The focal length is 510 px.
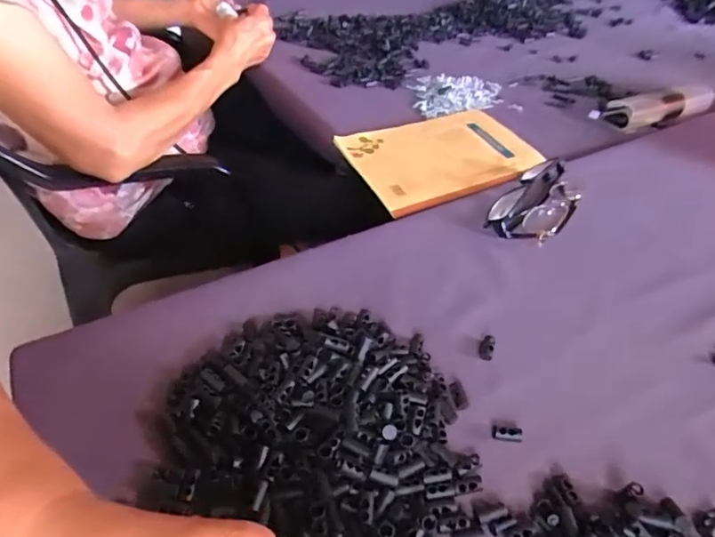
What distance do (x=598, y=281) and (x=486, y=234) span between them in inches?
4.20

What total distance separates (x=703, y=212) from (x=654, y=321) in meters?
0.20

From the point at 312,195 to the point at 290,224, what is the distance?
51mm

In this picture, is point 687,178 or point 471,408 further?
point 687,178

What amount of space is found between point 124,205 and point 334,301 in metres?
0.43

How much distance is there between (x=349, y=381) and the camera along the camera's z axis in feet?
1.11

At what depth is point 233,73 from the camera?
0.70 metres

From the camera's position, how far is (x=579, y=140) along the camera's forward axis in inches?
26.20

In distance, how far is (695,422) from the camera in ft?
1.16

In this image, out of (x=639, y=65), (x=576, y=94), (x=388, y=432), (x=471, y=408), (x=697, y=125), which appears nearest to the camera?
(x=388, y=432)

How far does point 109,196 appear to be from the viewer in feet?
2.24

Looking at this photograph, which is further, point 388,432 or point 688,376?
point 688,376

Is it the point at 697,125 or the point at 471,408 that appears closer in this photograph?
the point at 471,408

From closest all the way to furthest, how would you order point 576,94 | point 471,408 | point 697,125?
1. point 471,408
2. point 697,125
3. point 576,94

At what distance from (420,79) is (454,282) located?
17.22 inches

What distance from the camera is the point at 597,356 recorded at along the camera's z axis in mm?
390

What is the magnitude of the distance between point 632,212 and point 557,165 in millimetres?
99

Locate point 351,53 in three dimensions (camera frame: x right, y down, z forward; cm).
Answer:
(-0.9, -33.6, 79.3)

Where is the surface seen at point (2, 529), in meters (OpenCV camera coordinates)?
(-0.131, 0.096, 0.187)

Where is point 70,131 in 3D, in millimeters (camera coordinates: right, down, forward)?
(-290, -139, 512)

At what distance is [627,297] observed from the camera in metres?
0.43

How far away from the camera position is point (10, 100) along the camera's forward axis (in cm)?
49.4

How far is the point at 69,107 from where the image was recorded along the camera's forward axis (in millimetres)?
510
